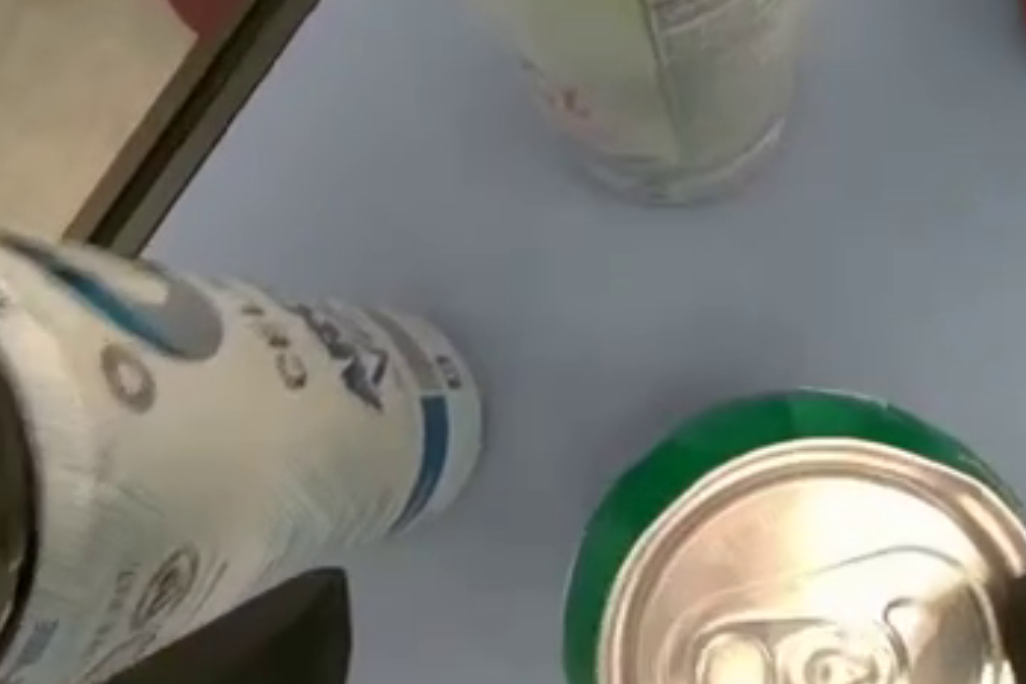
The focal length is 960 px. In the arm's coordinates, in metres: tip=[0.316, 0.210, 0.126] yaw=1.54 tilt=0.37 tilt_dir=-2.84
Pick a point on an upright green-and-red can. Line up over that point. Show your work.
Upright green-and-red can: at (826, 667)
Where the gripper would land: (710, 610)
Offset right in the image: about 0.013 m
Offset up in the image: about -0.007 m
Image right, in the arm's axes = (cos(yaw), sin(yaw)) = (cos(1.54), sin(1.54)) = (0.031, 1.000)
Image up, in the arm's axes = (-sin(yaw), cos(yaw)) = (-1.000, 0.031)
Move = offset right * image right + offset up * image up = 0.013 * (0.031, 1.000) + (-0.007) * (-1.000, 0.031) = (0.007, 0.013) m
New position = tip + move = (0.316, 0.210) + (0.007, 0.013) = (0.323, 0.223) m
Length of the move = sqrt(0.007^2 + 0.013^2) = 0.015 m
Lined up before the move (within 0.02 m)? 0.015 < 0.02, so yes
